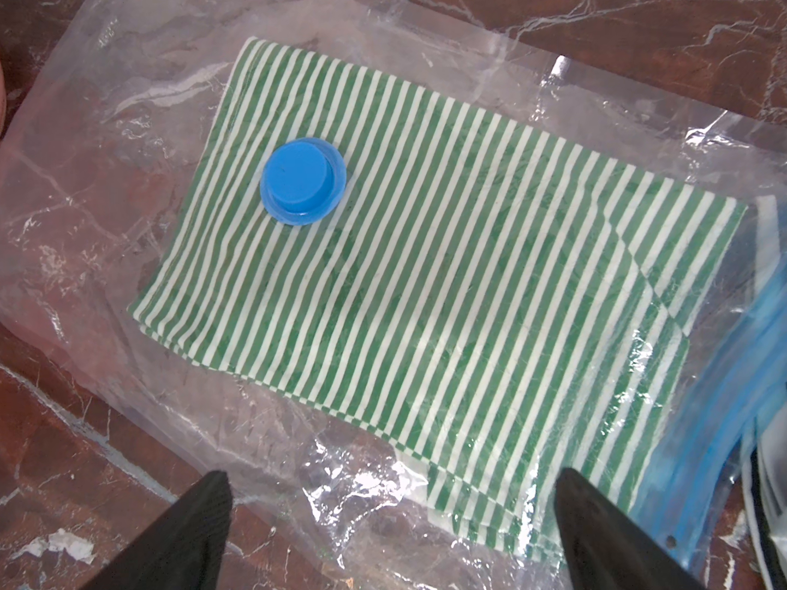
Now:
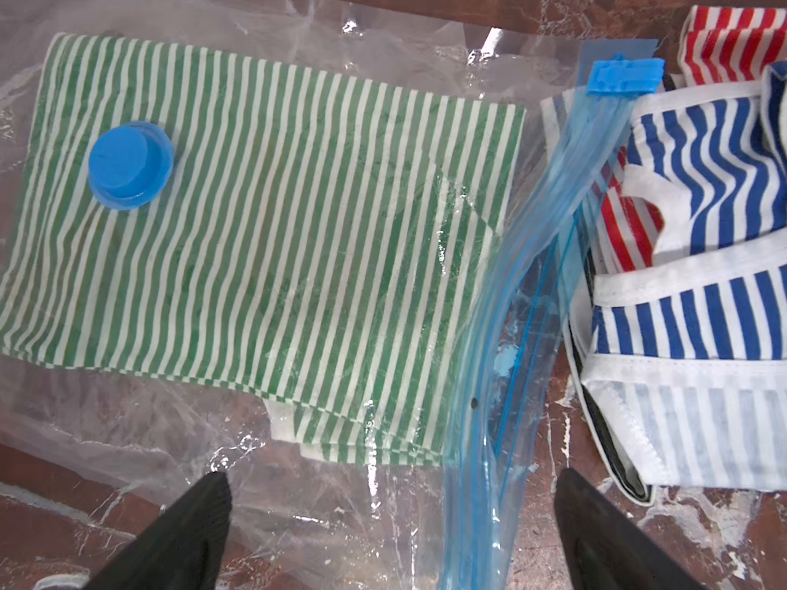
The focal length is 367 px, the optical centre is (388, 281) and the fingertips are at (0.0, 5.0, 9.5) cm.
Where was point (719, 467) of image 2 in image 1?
out of view
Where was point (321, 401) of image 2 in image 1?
[460, 470]
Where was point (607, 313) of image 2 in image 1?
out of view
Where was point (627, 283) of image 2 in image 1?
out of view
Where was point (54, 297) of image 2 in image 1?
[210, 295]
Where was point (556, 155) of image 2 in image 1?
[771, 264]
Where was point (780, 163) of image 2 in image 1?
out of view
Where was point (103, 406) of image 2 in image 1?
[233, 412]
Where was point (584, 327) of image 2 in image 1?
[780, 469]
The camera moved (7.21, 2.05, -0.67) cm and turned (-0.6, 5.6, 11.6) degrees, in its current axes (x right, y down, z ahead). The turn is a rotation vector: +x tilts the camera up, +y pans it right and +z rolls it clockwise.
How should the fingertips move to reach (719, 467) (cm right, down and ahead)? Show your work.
In image 1: out of view, so can't triangulate
Estimated depth: about 15.5 cm
Right of the camera: about 14.1 cm
Down from the camera: about 7.4 cm
From the fingertips = (right, down, depth) - fingertips = (14.1, 7.4, 15.5) - (0.0, 5.0, 9.5) = (14.1, 2.4, 6.0) cm
Between the fingers? no
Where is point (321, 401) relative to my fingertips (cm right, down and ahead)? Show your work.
In image 1: (460, 470)
Lens distortion: small
With the camera's turn undone = (460, 470) rotated by (0.6, -5.6, -11.6) degrees = (458, 447)
Parallax in x = 458 - 321 = 137 px
Pixels from centre = 458 - 388 = 70 px
Depth = (focal length * move right - pixels from centre * move ahead) / parallax = (367 * 7.21 - 70 * (-0.67)) / 137 = (2646.07 - (-46.9)) / 137 = 2692.97 / 137 = 19.7 cm
Right of the camera: about -3.6 cm
Down from the camera: about 6.1 cm
From the fingertips = (right, down, depth) - fingertips = (-3.6, 6.1, 19.7) - (0.0, 5.0, 9.5) = (-3.6, 1.1, 10.2) cm
Between the fingers? no
